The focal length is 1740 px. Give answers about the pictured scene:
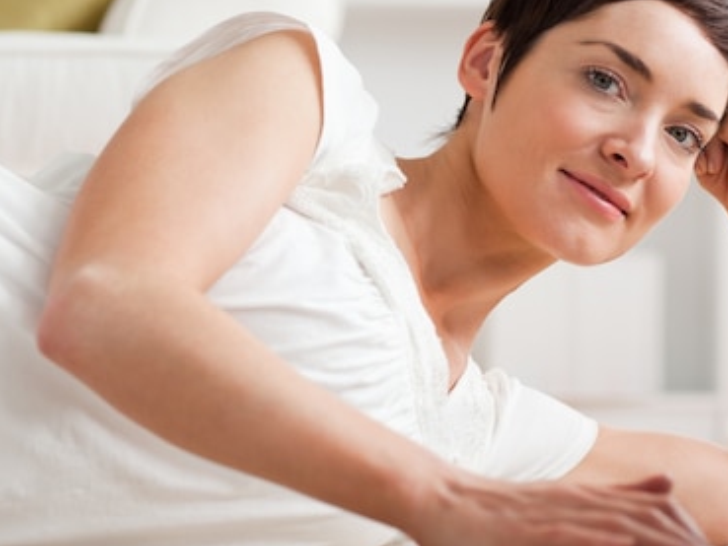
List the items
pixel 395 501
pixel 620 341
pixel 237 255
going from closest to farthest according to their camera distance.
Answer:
pixel 395 501 → pixel 237 255 → pixel 620 341

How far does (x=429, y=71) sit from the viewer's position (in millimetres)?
4321

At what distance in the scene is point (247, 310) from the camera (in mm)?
1276

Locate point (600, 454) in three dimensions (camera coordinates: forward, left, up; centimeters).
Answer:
(160, -22, -17)

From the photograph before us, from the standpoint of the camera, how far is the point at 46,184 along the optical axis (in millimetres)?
1410

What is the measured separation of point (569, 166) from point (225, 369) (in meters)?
0.43

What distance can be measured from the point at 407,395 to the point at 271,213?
0.73 feet

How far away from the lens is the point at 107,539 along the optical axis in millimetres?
1314

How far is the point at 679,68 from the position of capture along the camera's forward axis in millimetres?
1333

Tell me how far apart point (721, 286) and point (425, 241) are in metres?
2.54

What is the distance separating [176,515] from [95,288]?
0.31 meters

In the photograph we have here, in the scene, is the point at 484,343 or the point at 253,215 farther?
the point at 484,343

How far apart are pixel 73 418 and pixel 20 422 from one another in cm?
4

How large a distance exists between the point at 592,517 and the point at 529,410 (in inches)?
25.3

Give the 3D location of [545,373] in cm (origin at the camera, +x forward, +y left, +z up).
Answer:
(388, -40, -22)

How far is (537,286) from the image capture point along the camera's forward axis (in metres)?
3.85

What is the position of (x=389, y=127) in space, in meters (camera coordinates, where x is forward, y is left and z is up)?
(4.29, -0.06, 0.36)

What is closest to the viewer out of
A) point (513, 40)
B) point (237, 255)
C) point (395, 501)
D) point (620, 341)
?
point (395, 501)

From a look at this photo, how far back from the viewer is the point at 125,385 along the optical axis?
3.39ft

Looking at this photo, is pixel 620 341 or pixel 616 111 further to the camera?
pixel 620 341

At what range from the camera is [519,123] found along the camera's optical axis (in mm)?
1375

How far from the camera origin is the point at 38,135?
237cm

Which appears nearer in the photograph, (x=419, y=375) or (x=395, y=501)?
(x=395, y=501)
